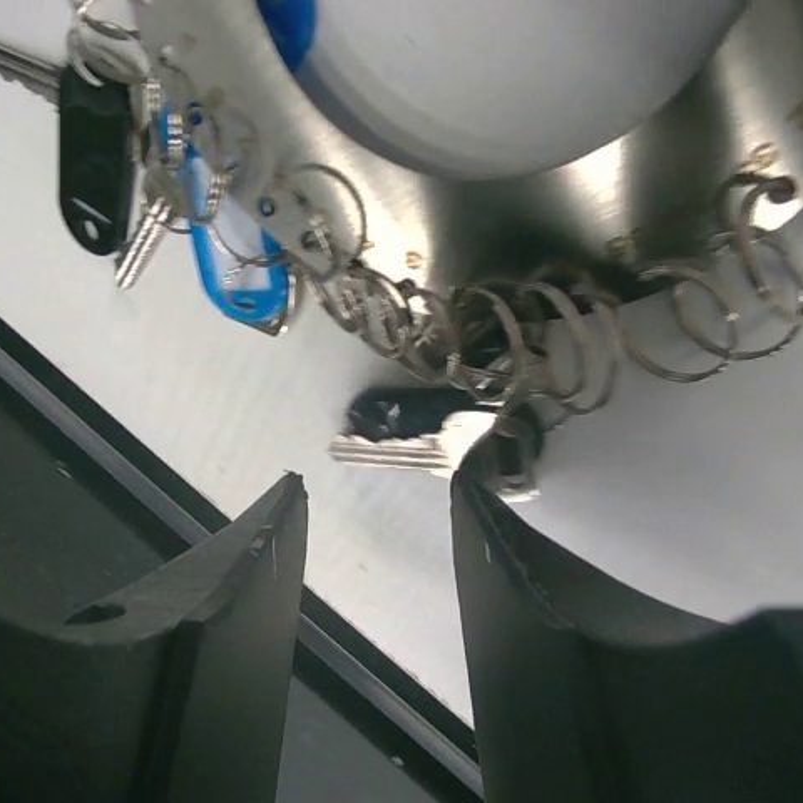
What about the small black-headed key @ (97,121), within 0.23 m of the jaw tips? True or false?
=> True.
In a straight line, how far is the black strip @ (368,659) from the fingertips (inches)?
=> Around 3.5 in to the black strip @ (368,659).
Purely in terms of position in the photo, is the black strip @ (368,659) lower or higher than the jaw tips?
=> In the photo, the black strip @ (368,659) appears lower than the jaw tips.
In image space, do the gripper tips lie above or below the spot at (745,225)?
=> The gripper tips appear below the spot at (745,225) in the camera image.
